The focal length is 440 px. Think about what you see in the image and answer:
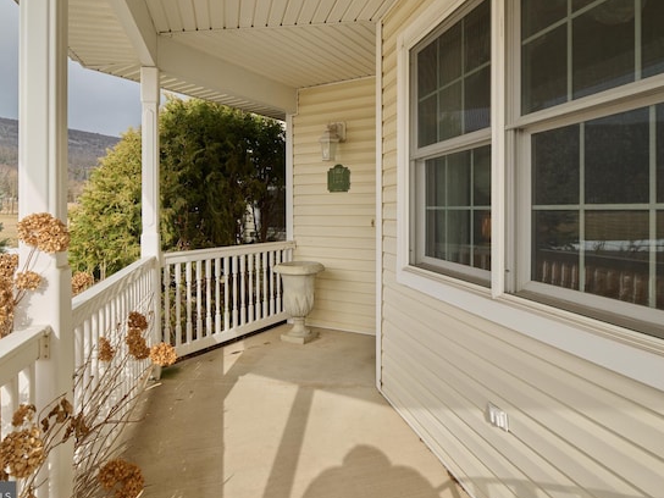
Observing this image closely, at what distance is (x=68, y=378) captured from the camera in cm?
154

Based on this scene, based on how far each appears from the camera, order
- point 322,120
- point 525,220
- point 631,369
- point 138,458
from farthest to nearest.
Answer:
point 322,120, point 138,458, point 525,220, point 631,369

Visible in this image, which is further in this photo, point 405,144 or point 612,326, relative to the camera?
point 405,144

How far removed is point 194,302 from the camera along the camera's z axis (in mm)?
4780

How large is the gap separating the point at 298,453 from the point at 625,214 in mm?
2047

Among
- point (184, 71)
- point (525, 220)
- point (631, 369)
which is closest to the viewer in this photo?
point (631, 369)

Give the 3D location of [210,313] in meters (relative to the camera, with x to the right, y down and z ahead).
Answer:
(-1.28, 0.67, 4.55)

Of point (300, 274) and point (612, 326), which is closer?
point (612, 326)

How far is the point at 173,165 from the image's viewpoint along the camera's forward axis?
477cm

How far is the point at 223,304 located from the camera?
196 inches

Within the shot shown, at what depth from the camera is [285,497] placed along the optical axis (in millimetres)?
2130

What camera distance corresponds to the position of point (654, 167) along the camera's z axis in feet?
4.25

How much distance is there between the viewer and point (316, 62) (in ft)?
14.7

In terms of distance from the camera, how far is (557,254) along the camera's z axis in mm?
1721

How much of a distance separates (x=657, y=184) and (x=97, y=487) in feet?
7.44

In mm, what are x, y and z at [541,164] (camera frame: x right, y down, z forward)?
(854, -346, 1803)

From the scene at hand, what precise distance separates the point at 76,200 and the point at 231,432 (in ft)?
11.5

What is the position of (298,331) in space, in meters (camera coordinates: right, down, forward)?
(-0.37, 0.91, 4.83)

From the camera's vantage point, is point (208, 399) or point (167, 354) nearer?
point (167, 354)

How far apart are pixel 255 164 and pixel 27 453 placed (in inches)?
191

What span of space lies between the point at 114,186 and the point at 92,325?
318 centimetres

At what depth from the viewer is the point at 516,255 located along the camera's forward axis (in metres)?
1.94

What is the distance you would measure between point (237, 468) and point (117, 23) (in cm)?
311
